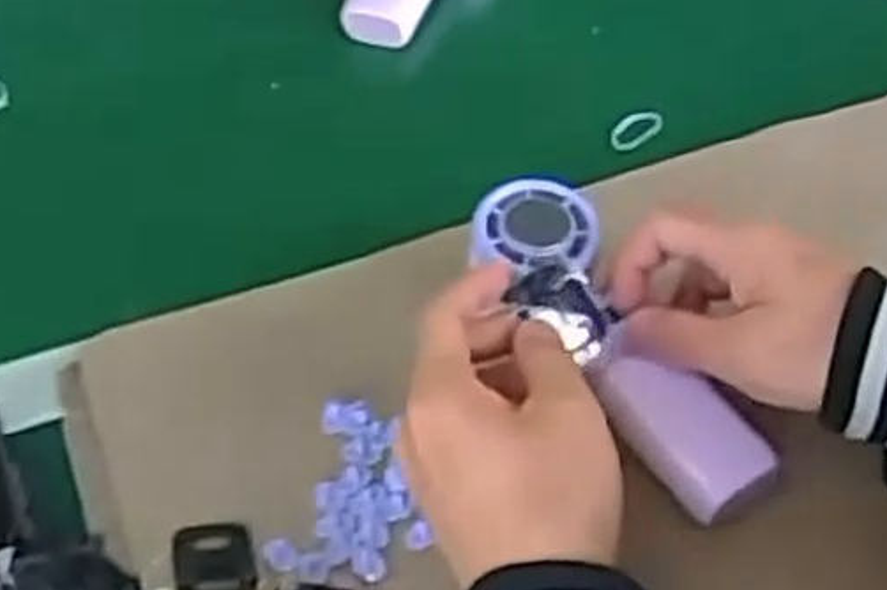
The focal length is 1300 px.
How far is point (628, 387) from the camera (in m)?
0.519
